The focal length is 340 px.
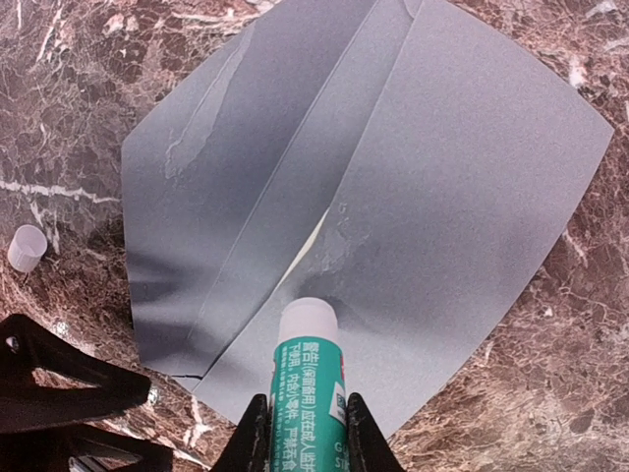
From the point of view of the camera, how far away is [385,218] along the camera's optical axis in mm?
124

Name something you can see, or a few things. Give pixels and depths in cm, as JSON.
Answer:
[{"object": "small white cap", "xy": [27, 247], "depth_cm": 16.2}, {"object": "grey envelope", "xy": [462, 187], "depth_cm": 11.5}, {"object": "letter", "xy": [308, 244], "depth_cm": 13.3}, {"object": "green glue stick", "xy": [309, 374], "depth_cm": 8.9}]

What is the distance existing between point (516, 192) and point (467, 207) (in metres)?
0.021

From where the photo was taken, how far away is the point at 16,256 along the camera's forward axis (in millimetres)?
158

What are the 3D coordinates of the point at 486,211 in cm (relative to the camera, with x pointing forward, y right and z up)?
(11.5, 6.8, 0.9)

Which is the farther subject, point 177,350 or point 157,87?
point 177,350

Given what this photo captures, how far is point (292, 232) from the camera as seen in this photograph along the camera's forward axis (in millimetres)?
134

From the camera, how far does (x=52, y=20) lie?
0.148m

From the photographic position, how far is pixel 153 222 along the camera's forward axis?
15.1 cm

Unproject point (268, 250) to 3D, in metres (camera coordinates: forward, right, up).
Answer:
(0.138, -0.015, -0.005)

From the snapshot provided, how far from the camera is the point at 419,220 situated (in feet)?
0.398

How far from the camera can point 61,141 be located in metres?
0.159

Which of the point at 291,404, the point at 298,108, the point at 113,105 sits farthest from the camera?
the point at 113,105

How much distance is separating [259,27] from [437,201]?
101 mm

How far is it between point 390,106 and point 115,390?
0.146 m

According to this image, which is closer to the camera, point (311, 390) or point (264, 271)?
point (311, 390)

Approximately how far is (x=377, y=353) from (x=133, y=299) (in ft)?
0.420

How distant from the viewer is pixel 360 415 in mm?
78
